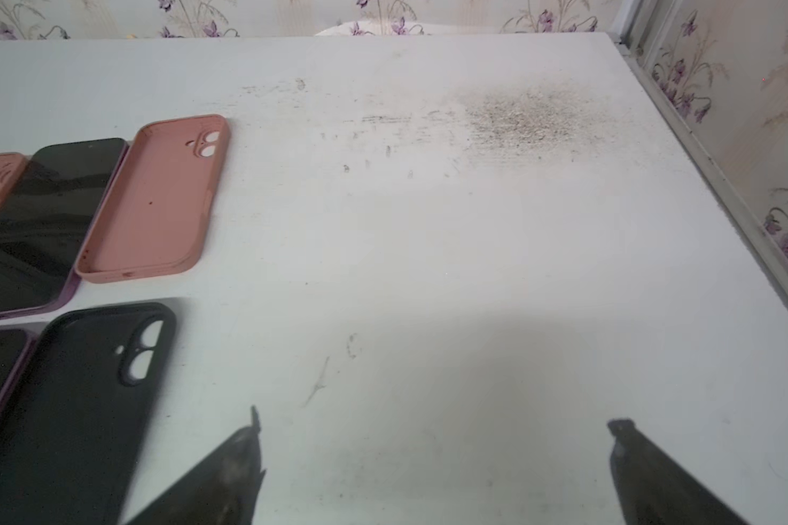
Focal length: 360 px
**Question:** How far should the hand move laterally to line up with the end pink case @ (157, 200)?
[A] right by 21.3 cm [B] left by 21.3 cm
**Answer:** B

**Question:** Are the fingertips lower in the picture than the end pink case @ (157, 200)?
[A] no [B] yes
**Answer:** B

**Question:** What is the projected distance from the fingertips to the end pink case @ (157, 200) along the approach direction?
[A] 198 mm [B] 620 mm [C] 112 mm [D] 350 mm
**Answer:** A

